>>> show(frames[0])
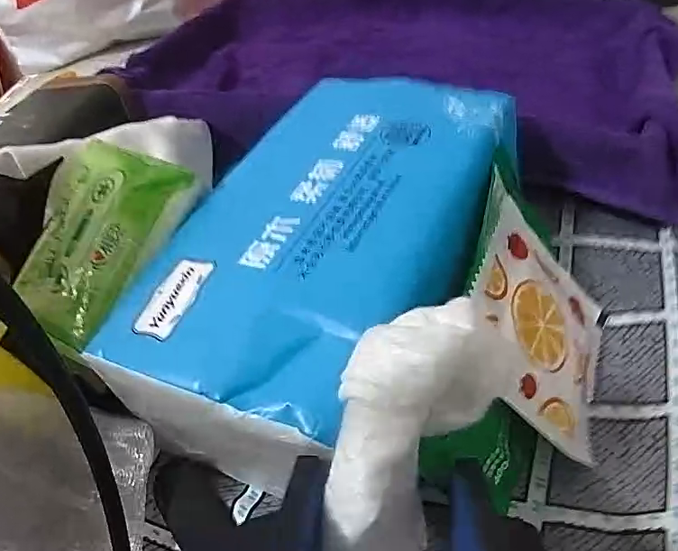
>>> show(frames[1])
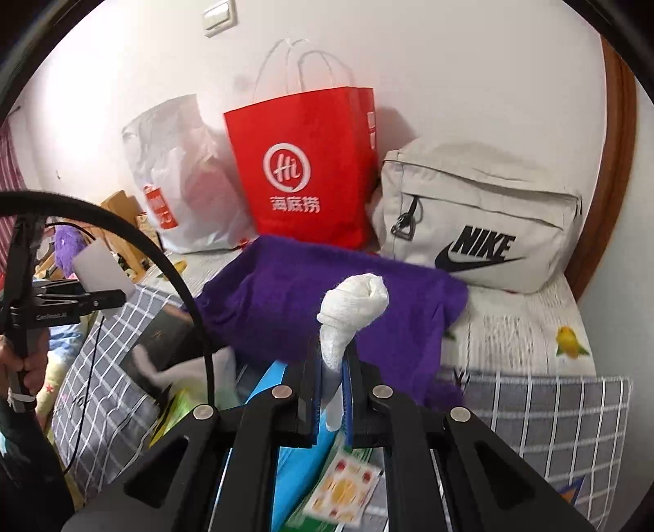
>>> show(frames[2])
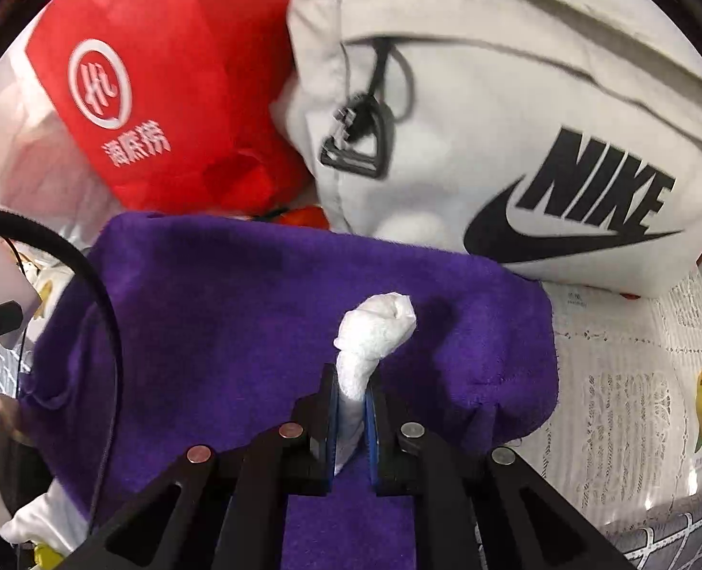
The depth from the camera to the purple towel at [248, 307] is 0.170 m.
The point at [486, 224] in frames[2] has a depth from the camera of 0.121 m.
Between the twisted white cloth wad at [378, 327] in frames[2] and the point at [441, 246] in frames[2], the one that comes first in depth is the twisted white cloth wad at [378, 327] in frames[2].
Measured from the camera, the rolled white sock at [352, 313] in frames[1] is 0.097 m away.
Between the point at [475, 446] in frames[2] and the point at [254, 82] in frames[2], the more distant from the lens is the point at [254, 82] in frames[2].
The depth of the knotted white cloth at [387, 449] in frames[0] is 0.102 m.
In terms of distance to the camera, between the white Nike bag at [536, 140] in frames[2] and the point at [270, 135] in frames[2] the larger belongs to the point at [270, 135] in frames[2].
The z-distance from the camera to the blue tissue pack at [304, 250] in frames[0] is 0.150 m.
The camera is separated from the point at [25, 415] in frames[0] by 0.173 m.
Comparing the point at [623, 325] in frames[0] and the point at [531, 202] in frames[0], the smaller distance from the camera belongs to the point at [623, 325] in frames[0].
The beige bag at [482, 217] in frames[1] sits 0.289 m from the camera.
